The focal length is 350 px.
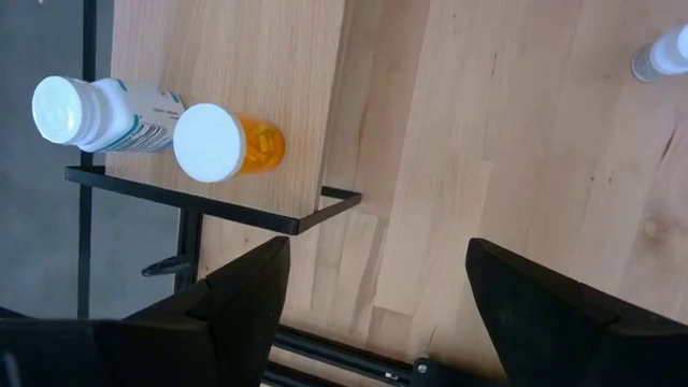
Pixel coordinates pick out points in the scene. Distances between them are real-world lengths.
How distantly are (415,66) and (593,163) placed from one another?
0.206 m

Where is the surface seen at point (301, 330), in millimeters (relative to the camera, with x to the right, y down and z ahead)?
(-58, 170, 442)

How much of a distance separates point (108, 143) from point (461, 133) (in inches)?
12.46

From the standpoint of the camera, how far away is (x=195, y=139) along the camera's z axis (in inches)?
8.03

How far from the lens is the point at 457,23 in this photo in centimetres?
36.2

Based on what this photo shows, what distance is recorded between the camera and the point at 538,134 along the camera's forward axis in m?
0.352

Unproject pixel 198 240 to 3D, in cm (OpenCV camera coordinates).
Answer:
(-20.0, 5.8, 46.6)

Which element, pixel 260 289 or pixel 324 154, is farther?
pixel 324 154

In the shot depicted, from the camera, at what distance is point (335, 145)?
0.407 meters

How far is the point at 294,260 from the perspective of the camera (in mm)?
435

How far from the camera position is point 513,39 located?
351 mm

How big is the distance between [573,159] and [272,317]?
362 millimetres

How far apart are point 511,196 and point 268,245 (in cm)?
33.0

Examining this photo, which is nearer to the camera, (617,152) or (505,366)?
(505,366)

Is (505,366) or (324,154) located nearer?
(505,366)

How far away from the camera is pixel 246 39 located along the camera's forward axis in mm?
261

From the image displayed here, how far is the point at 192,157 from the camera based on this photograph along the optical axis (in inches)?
8.09

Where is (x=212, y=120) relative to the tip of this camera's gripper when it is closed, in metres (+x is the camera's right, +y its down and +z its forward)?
(-0.088, -0.063, 0.091)

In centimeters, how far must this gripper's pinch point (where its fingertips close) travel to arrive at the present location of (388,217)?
29.2

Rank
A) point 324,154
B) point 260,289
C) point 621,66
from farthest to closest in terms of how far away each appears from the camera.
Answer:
point 621,66 > point 324,154 > point 260,289

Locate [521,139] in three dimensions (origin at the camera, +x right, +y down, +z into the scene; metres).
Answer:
(0.180, -0.059, 0.357)

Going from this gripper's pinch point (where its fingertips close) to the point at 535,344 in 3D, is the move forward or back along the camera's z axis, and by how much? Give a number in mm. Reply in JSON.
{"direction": "back", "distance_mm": 37}

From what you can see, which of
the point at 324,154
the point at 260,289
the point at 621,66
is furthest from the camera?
the point at 621,66

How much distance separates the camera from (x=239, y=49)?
26.3 centimetres

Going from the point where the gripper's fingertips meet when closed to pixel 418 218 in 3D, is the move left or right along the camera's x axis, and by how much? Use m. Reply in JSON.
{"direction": "right", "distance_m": 0.070}

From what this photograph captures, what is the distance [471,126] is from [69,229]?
166.3 cm

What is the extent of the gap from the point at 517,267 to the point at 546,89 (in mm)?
333
